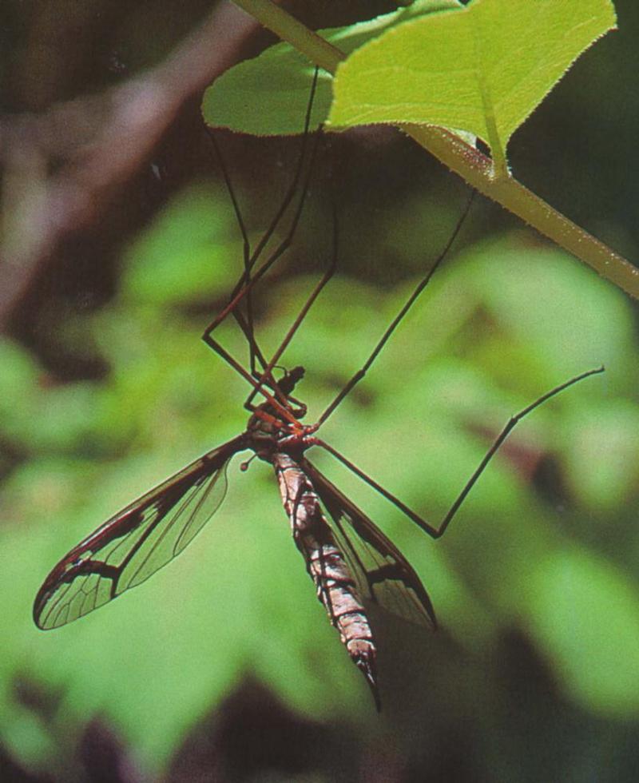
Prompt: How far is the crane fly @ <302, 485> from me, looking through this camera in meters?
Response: 0.142

